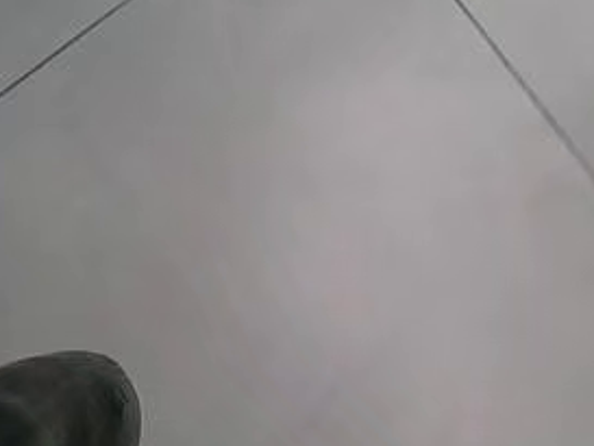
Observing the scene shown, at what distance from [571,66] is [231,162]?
0.844 ft

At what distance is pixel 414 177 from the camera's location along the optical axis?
64.8 centimetres

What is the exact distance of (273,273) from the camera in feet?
2.10

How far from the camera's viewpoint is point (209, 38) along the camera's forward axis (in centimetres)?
67.0

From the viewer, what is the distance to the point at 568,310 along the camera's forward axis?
2.071 feet

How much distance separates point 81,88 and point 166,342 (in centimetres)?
19.9

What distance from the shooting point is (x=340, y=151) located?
25.73 inches

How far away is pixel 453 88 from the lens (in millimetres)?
655

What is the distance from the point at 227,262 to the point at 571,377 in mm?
263

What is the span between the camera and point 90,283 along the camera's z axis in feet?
2.14

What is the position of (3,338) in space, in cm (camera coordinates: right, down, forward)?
(-21.7, 8.6, 65.4)

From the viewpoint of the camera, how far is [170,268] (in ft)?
2.13

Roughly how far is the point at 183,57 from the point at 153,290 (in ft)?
0.57

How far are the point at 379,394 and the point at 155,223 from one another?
206mm

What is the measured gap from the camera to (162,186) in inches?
25.85

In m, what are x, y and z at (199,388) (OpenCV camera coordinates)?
(-0.071, 0.121, 0.636)

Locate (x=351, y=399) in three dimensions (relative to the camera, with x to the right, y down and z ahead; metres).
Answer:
(0.039, 0.127, 0.627)

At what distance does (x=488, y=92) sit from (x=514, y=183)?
69 mm
